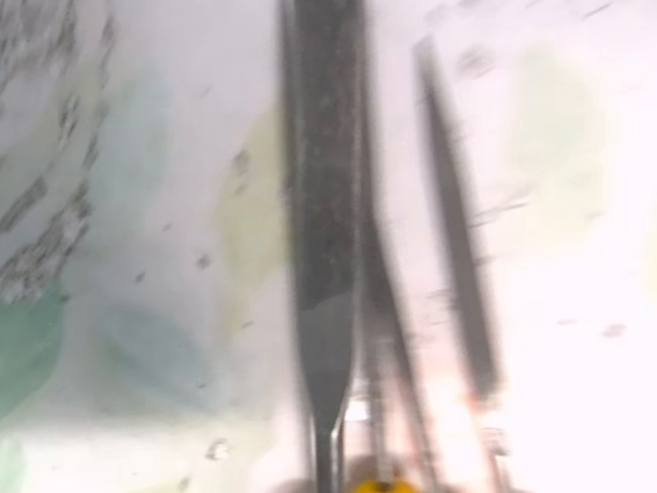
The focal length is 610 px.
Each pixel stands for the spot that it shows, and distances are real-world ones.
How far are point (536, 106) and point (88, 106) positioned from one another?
10.2 centimetres

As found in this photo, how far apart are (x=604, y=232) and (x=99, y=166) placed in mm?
122

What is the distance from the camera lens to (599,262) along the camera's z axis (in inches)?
6.13

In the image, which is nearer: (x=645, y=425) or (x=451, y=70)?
(x=451, y=70)

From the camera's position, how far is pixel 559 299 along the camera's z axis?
156 millimetres

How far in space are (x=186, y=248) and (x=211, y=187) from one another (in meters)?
0.014

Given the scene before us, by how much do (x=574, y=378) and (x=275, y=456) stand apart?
0.264ft

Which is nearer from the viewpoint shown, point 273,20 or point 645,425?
point 273,20

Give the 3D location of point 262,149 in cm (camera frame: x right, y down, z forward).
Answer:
(-1.5, -2.0, 14.0)

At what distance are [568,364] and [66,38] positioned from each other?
0.140 metres

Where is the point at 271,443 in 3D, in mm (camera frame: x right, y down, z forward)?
(-14, 47, 152)

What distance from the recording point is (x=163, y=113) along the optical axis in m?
0.136

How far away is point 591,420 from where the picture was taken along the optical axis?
0.163m

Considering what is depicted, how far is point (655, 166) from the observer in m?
0.153

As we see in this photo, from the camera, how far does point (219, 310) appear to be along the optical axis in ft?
0.476

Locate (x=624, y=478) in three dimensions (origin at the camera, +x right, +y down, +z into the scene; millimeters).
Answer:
(83, 61, 168)

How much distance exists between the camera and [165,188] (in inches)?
5.47

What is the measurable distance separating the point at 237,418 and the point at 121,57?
8.2 centimetres

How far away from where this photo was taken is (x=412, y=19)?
0.140 m

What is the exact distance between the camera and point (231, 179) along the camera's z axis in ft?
0.461
